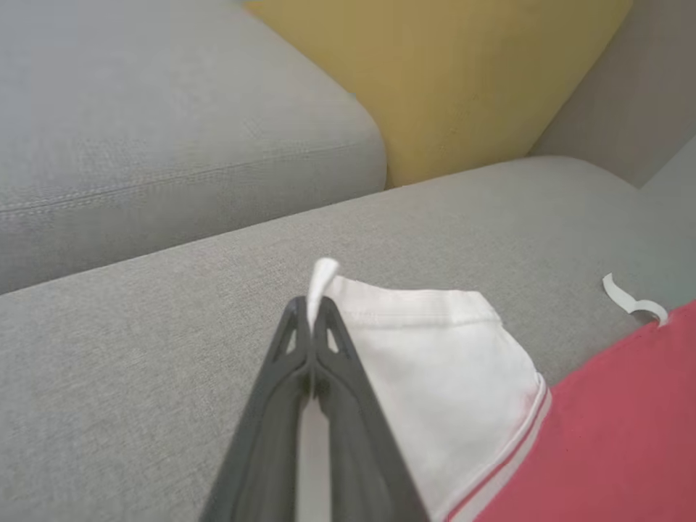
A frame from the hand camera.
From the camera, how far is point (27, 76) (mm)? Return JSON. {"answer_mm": 345}
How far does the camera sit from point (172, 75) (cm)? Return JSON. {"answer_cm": 41.2}
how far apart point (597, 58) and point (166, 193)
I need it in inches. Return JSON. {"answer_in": 28.3}
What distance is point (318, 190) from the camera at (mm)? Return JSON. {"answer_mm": 467}
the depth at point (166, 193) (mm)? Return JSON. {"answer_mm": 343}
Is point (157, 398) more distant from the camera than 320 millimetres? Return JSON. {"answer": false}
